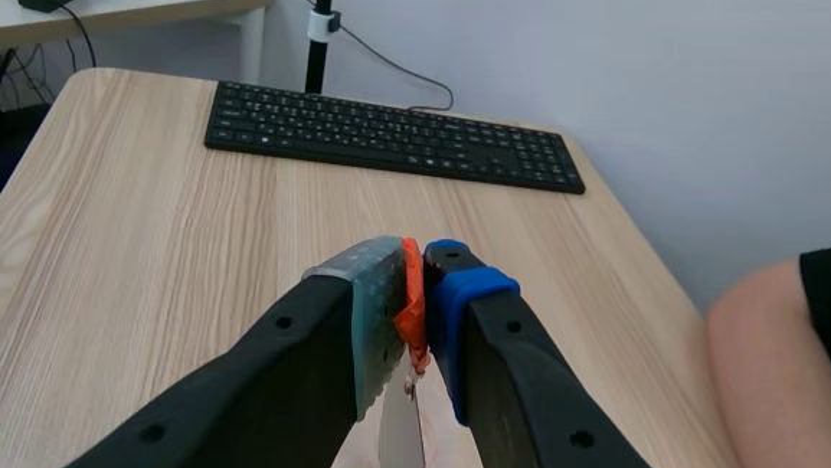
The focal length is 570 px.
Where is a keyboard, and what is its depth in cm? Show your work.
Position in the image: (389, 136)
Opposite edges: (209, 114), (573, 160)
Span in the image = sqrt((573 - 209)^2 + (160 - 114)^2) = 367 px
Physical span: about 41.6 cm
Distance from the camera = focal length * physical span / span in the image = 570 * 41.6 / 367 = 64.6 cm
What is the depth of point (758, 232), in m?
0.74
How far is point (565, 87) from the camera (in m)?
0.77
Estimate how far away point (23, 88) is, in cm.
102.0
